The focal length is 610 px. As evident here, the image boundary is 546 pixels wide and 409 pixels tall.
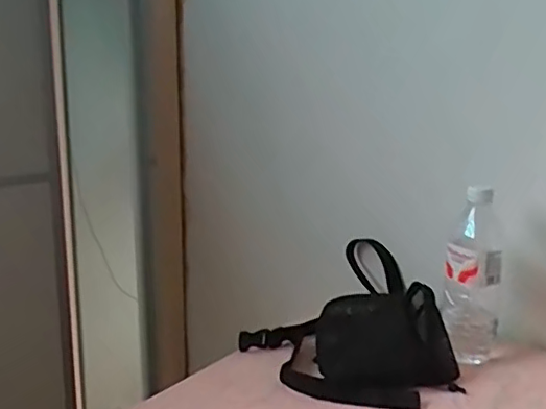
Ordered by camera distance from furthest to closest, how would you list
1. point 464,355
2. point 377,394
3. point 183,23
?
point 183,23
point 464,355
point 377,394

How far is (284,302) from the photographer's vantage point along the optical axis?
1.691 metres

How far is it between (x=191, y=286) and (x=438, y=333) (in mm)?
892

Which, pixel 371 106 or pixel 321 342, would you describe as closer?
pixel 321 342

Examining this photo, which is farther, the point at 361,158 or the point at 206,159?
the point at 361,158

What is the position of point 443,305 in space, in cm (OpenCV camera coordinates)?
(22.2, 13.1, 79.4)

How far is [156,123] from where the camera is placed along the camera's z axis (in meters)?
1.246

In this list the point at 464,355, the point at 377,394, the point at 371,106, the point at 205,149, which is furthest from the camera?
the point at 371,106

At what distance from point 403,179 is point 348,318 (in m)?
0.811

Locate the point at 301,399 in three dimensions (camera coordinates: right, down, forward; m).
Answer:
(0.032, 0.219, 0.690)

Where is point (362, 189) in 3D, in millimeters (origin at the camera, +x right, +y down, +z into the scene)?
(246, -41, 1675)

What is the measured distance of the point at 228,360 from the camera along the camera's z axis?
0.771 meters

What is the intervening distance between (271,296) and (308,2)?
78.8 centimetres

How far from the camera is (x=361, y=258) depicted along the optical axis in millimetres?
951

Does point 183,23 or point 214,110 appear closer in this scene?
point 183,23

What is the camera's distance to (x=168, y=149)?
129.9cm

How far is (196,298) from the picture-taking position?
4.941ft

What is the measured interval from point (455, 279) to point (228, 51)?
75.6cm

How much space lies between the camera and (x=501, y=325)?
0.809 metres

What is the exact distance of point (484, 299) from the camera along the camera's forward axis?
2.490 ft

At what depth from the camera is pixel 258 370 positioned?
749 mm

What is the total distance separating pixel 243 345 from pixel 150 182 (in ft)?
2.127

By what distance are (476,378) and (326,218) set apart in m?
0.937
